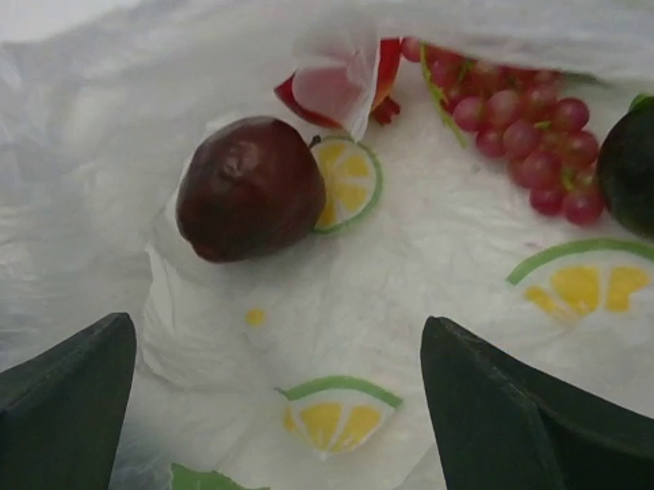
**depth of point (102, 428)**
5 in.

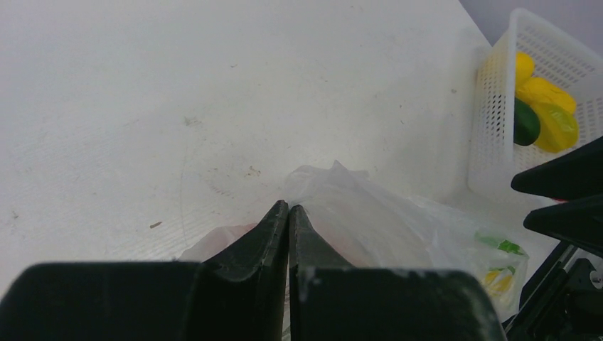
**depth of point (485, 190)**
18 in.

